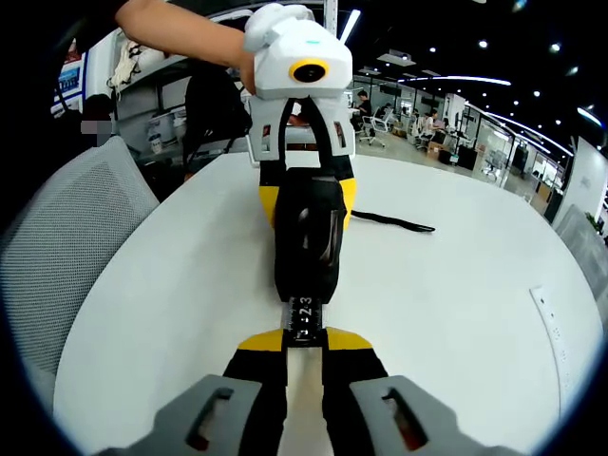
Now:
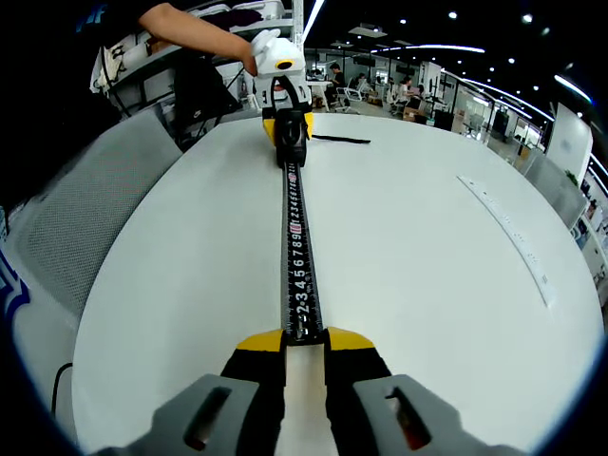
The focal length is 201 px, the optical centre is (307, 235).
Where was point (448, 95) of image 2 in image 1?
[471, 129]
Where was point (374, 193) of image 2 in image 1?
[442, 377]
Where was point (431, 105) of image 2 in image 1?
[456, 141]
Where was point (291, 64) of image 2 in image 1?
[323, 71]
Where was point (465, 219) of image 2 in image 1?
[530, 381]
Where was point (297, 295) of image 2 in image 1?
moved
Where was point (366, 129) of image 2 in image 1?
[417, 192]
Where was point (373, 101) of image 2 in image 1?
[398, 132]
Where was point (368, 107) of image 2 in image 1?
[392, 139]
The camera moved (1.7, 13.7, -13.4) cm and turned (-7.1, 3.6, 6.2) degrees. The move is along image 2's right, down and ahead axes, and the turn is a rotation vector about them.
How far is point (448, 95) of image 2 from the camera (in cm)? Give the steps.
In image 1: (471, 129)
Lens distortion: too large to triangulate
Depth by eye: about 345.3 cm
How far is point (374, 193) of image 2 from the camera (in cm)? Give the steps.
In image 1: (442, 377)
Lens distortion: too large to triangulate
Depth by eye: about 24.8 cm
